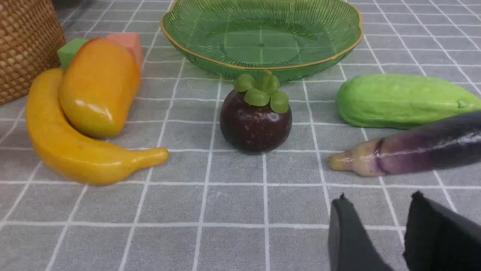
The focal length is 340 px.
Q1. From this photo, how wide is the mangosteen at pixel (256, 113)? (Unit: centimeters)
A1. 6.0 centimeters

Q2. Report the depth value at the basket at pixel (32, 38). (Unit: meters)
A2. 0.359 meters

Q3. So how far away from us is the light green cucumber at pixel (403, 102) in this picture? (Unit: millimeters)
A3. 306 millimeters

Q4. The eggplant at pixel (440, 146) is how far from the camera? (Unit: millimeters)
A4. 258 millimeters

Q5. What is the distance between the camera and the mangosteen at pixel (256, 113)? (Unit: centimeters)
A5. 26.9 centimeters

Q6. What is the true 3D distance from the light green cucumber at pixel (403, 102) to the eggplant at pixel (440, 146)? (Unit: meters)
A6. 0.062 meters

